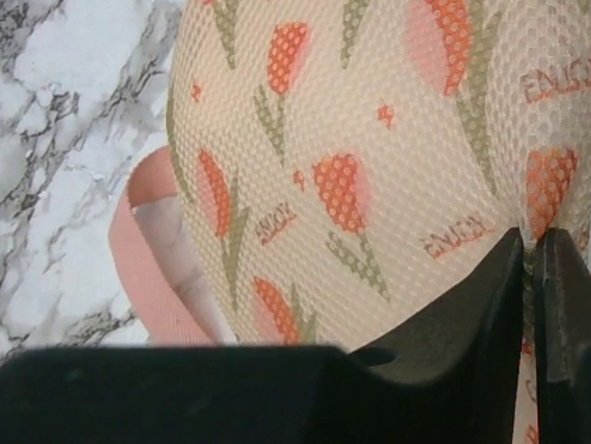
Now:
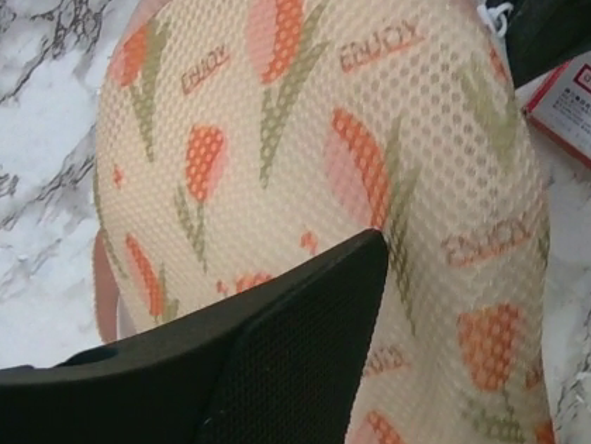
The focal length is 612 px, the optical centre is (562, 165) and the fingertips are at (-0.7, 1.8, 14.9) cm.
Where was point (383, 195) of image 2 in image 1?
[464, 48]
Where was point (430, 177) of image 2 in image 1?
[513, 18]
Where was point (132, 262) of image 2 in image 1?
[204, 180]
